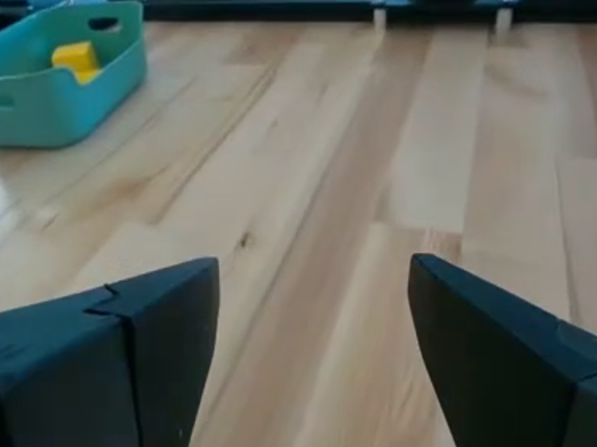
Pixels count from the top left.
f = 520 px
- Is the target, the teal bin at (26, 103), left or right of where the fingers are?
- left
- how far forward along the tool axis is the teal bin relative to the finger tips
Report lengths in cm.
- ~25.0 centimetres
